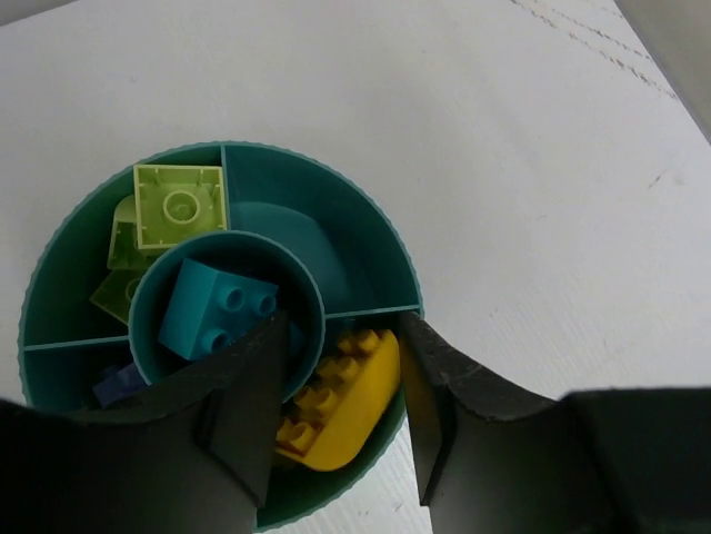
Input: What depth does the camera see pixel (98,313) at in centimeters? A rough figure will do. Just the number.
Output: 20
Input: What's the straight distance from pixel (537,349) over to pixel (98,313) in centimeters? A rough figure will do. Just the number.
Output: 26
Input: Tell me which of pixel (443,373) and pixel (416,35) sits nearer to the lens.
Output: pixel (443,373)
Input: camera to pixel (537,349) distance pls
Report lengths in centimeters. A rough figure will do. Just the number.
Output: 29
